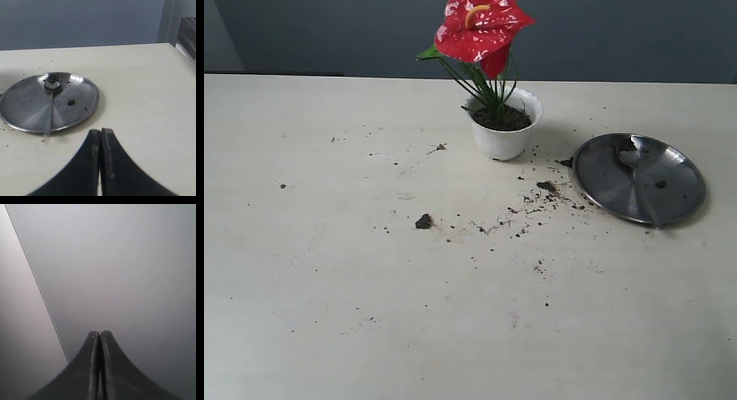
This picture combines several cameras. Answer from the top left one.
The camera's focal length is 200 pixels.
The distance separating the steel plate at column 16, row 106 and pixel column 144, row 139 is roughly 26.0 centimetres.
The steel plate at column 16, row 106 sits 41.7 centimetres from the camera.
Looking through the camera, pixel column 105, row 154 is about 8.9 centimetres away.
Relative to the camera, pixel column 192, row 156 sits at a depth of 33.0 centimetres.
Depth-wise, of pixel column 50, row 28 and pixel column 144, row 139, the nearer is pixel column 144, row 139.
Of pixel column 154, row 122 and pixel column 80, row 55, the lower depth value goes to pixel column 154, row 122.
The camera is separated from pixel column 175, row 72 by 54.4 centimetres.
